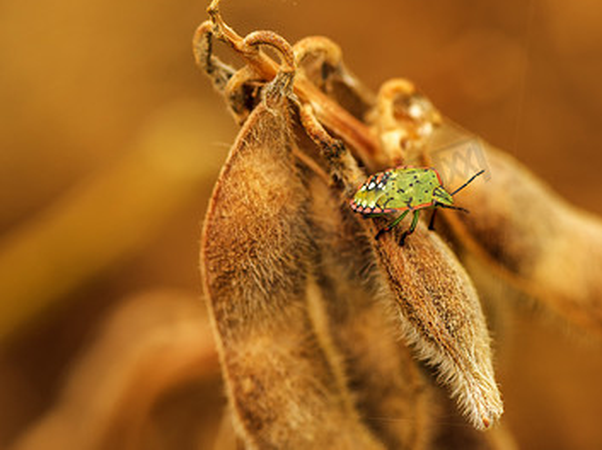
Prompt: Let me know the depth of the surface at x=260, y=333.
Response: 10.6 cm

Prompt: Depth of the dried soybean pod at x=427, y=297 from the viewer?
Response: 9.5 cm

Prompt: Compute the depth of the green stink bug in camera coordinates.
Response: 8.9 cm

